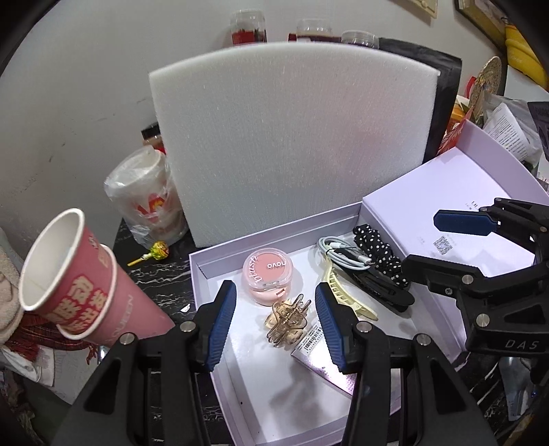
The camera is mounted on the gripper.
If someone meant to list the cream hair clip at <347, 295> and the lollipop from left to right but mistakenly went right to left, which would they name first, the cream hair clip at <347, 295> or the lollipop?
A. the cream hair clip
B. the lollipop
A
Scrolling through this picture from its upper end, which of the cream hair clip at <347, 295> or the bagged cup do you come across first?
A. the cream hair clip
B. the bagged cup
B
